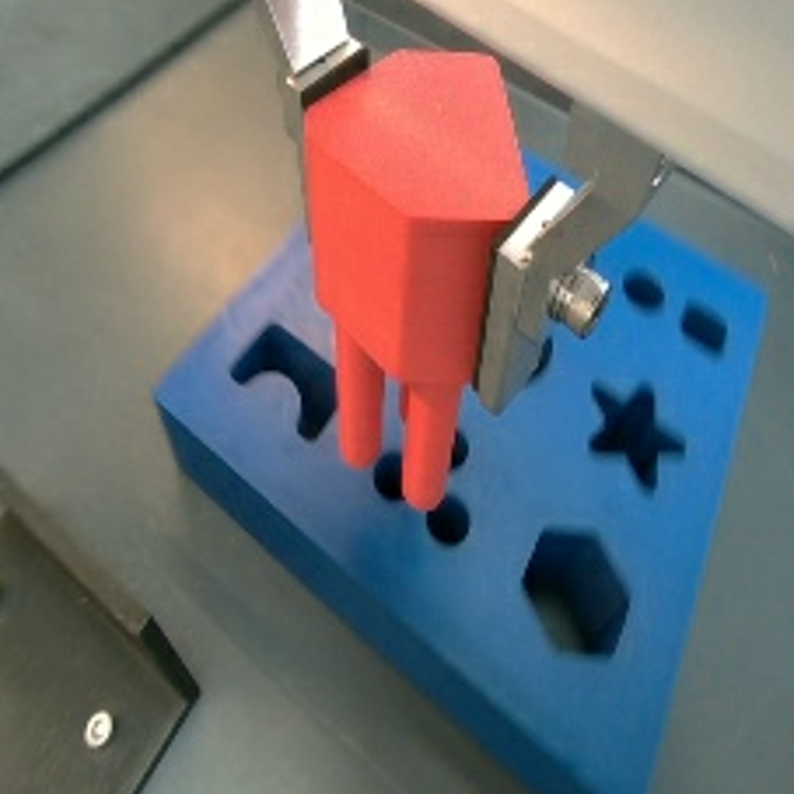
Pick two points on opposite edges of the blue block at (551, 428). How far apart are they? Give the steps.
True size ≈ 23.3 cm
Edges: (365, 634), (704, 261)
Size in the image = √((704 − 365)² + (634 − 261)²) = 504 px
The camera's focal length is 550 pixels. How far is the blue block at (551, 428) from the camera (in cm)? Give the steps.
Distance = focal length × true size ÷ size in the image = 550 × 23.3 ÷ 504 = 25.4 cm
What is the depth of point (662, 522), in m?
0.226
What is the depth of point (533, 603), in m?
0.258
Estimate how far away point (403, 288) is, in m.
0.117
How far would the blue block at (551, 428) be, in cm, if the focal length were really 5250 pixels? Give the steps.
Distance = focal length × true size ÷ size in the image = 5250 × 23.3 ÷ 504 = 242.7 cm
